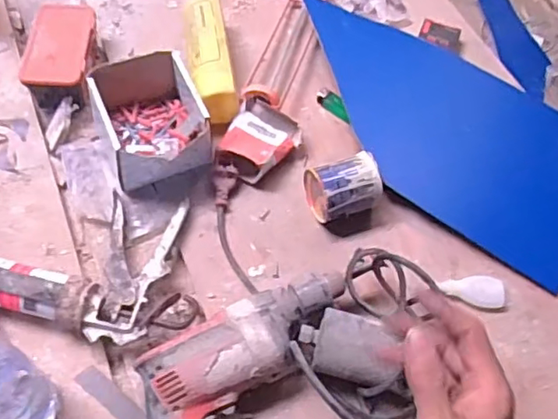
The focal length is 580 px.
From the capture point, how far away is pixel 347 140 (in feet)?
2.501

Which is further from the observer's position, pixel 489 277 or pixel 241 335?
pixel 489 277

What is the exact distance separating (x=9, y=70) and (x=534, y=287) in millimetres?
737

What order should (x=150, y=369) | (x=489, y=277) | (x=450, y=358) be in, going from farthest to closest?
(x=489, y=277) → (x=150, y=369) → (x=450, y=358)

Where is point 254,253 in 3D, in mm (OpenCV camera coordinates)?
(-30, 52, 681)

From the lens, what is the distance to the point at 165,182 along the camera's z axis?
720 mm

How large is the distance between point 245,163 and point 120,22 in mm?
323

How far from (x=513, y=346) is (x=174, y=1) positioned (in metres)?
0.658

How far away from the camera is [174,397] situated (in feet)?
1.807

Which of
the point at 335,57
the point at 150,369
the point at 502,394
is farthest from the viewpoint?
the point at 335,57

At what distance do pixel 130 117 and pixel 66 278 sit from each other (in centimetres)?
23.7

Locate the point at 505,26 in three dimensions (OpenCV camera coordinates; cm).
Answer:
(76.9, -62.4, 200.7)

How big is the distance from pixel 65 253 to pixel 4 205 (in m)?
0.103

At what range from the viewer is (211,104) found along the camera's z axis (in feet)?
2.395

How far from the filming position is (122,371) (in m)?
0.623

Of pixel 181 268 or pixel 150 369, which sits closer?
pixel 150 369

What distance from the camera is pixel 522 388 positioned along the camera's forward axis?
63.9cm

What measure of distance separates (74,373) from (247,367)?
0.638 ft

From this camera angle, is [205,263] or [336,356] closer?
[336,356]

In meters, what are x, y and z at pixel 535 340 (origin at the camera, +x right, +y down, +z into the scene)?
(0.280, 0.143, 0.657)

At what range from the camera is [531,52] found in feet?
6.461

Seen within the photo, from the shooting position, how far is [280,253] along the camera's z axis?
0.684 metres

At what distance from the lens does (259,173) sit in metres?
0.707
